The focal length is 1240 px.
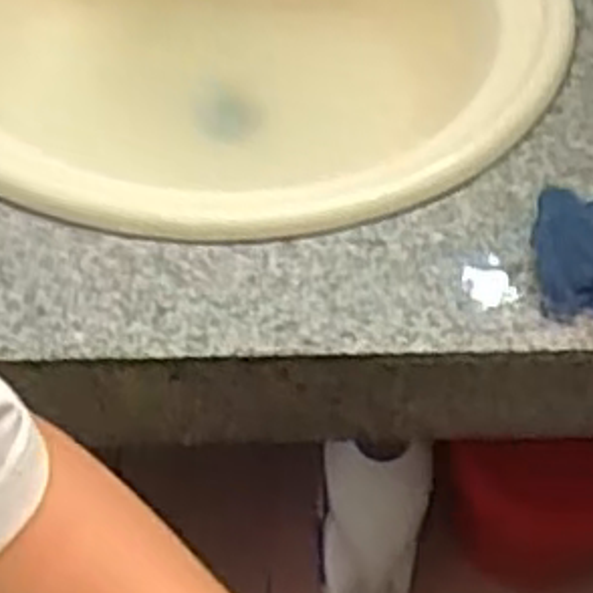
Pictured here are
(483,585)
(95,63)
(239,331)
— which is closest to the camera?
(239,331)

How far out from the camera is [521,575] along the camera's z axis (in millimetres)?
1518

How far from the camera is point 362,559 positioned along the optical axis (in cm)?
147.0

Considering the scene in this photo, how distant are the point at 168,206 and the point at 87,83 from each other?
1.069 feet

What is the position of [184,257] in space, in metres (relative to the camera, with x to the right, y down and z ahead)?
(-0.078, -0.027, 0.875)

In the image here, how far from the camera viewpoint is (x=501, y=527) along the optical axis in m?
1.480

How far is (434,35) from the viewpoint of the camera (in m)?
1.049

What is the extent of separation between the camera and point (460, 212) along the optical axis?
2.948 feet

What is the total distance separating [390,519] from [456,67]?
63.4 centimetres

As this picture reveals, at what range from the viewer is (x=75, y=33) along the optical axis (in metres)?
1.157

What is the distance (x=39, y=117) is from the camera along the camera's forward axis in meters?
1.189

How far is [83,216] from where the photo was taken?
88.8 centimetres

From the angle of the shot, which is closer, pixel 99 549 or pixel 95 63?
pixel 99 549

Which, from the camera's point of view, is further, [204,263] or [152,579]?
[204,263]

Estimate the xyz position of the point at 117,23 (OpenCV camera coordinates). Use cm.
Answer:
(-15.9, -24.5, 114.2)

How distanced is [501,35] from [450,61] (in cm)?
5.9

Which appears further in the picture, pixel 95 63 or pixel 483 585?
pixel 483 585

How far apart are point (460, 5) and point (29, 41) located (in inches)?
16.07

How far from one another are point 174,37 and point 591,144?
1.291ft

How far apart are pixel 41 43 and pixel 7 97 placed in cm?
6.4

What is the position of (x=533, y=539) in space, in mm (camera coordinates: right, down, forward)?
(288, 296, 1477)

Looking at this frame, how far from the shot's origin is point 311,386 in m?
0.876

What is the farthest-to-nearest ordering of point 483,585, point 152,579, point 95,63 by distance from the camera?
point 483,585 → point 95,63 → point 152,579
